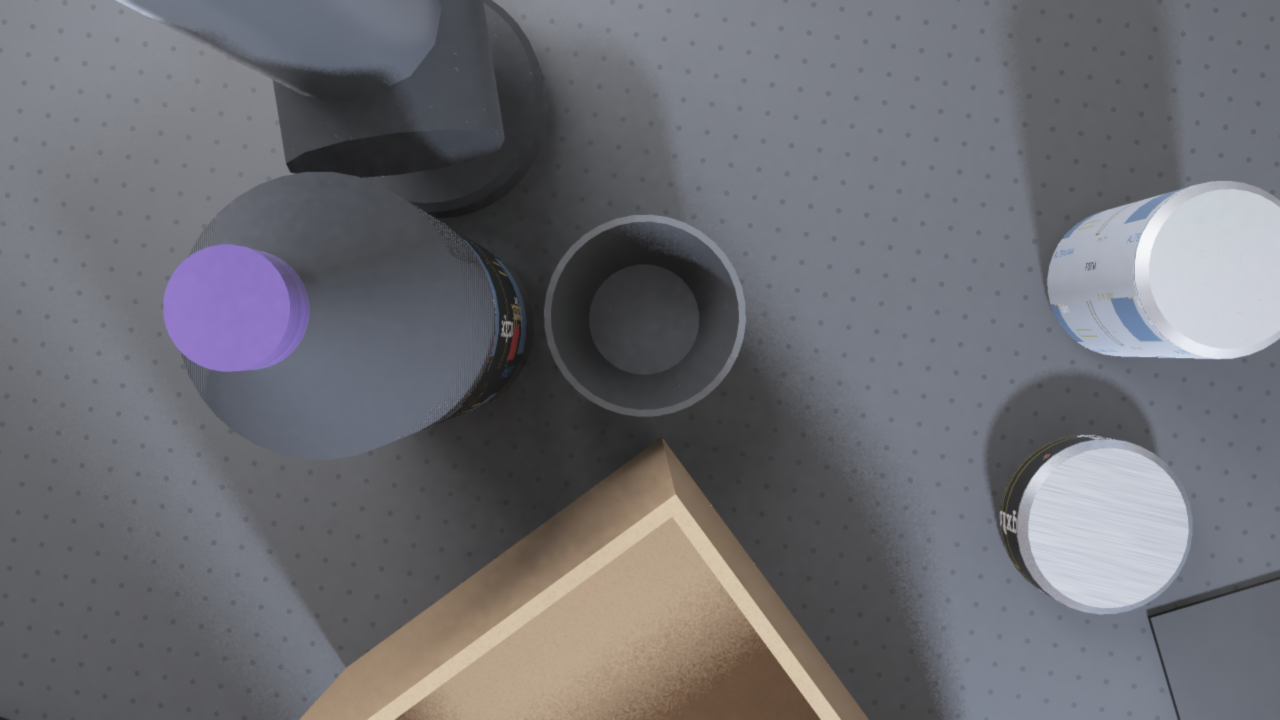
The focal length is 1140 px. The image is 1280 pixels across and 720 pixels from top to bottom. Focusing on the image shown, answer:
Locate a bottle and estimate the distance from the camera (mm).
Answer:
(342, 317), 301 mm

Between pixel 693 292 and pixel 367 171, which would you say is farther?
pixel 693 292

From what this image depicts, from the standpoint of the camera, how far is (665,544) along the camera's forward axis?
1.899ft

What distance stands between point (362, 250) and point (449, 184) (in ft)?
0.771

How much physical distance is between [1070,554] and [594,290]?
0.865 ft

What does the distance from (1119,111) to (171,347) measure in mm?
497

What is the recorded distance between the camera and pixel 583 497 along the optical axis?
0.565 meters

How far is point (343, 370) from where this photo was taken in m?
0.309

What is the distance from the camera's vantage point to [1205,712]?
57.9cm

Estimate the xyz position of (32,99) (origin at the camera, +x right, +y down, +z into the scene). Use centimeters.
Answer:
(-30.8, -13.2, 57.8)

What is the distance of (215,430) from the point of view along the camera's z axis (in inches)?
22.87

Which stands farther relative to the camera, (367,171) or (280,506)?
(280,506)

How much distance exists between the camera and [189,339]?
269 mm

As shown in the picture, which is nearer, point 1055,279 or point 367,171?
point 367,171

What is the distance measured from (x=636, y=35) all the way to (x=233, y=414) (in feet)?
1.070

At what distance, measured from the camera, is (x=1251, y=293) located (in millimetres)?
470

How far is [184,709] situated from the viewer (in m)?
0.583

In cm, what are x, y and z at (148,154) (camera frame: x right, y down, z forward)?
(-25.0, -10.4, 57.9)
